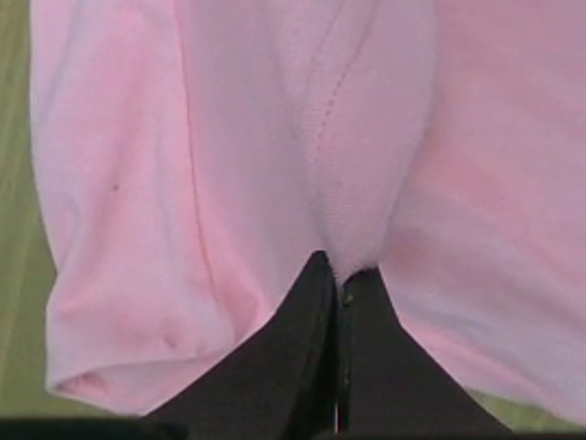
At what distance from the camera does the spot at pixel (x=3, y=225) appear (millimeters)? 324 millimeters
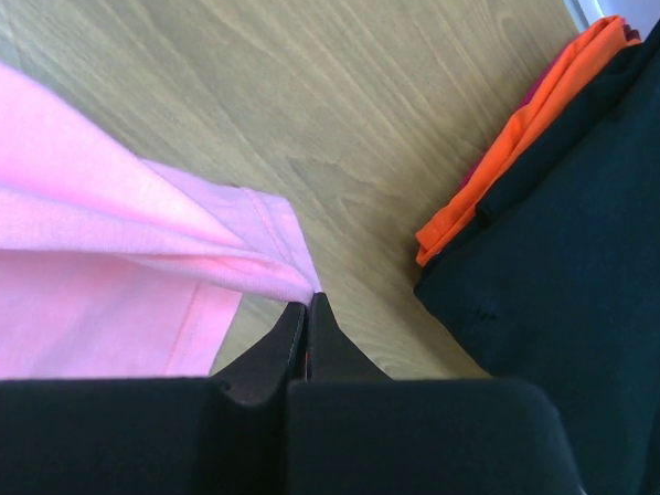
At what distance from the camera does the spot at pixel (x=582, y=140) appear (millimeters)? 213 millimeters
